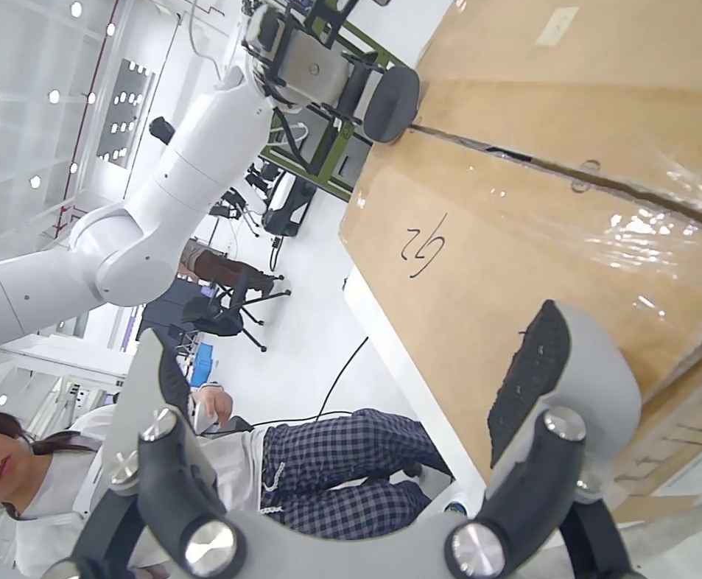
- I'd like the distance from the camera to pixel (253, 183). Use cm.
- Approximately 369.0 cm
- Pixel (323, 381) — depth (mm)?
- Approximately 2042 mm
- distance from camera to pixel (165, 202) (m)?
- Approximately 0.423 m
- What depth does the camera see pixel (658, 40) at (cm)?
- Approximately 12.1 cm
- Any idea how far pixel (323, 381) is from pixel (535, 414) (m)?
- Approximately 2.043 m
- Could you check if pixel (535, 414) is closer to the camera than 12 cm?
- Yes
